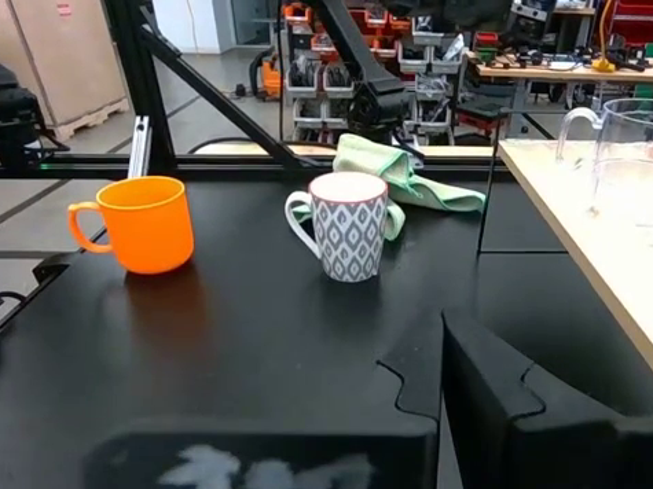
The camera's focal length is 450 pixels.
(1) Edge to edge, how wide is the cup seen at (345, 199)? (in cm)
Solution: I'd say 10.8 cm.
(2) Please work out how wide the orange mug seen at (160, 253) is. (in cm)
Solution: Around 12.7 cm across.
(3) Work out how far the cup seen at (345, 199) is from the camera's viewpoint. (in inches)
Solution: I'd say 17.8 in.
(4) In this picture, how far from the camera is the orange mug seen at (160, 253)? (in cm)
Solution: 49.0 cm from the camera.
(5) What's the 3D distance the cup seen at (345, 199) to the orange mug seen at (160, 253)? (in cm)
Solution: It's about 22.0 cm.
